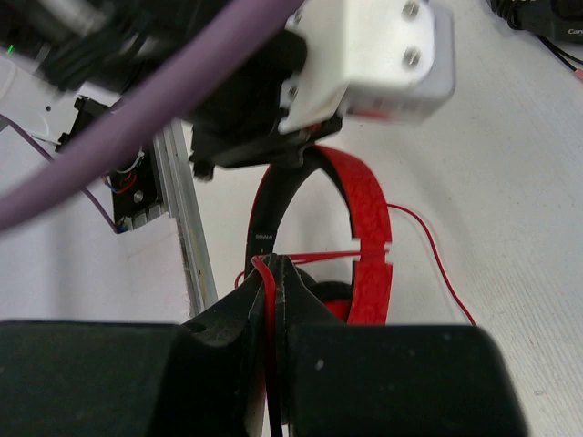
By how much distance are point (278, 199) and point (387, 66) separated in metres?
0.20

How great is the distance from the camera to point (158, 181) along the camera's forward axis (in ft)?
1.78

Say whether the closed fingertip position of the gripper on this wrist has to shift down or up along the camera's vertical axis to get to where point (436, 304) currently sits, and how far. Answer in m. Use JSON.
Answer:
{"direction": "down", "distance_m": 0.060}

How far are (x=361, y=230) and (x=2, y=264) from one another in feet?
2.57

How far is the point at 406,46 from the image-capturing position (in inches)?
4.88

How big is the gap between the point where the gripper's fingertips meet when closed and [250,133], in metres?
0.07

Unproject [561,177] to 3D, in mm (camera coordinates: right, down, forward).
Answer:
(242, -41, 316)

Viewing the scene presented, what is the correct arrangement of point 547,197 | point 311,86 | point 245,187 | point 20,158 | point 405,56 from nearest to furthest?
point 405,56 < point 311,86 < point 547,197 < point 245,187 < point 20,158

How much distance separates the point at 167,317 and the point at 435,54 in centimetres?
45.3

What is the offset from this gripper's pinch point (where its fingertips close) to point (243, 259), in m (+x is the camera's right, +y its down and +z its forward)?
(-0.054, 0.029, 0.297)

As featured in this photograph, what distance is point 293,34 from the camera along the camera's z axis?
156 millimetres

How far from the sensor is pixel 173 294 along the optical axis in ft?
1.58

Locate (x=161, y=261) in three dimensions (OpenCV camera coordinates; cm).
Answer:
(-18.4, 5.4, 50.5)

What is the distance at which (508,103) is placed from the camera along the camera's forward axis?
34.9 cm

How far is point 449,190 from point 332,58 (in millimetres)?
268

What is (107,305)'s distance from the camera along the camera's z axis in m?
0.54

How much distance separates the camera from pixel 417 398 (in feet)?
0.10

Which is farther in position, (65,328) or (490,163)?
(490,163)

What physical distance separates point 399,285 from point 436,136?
161 millimetres

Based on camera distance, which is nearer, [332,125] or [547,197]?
[332,125]

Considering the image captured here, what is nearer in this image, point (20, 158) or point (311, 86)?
point (311, 86)

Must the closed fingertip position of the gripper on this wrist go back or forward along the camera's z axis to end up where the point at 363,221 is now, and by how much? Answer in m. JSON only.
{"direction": "forward", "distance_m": 0.078}

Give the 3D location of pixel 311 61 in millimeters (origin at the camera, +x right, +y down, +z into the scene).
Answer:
(8, -68, 149)

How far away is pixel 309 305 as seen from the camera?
91 millimetres

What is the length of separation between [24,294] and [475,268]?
29.01 inches

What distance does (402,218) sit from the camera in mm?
371

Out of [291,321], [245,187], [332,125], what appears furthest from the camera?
[245,187]
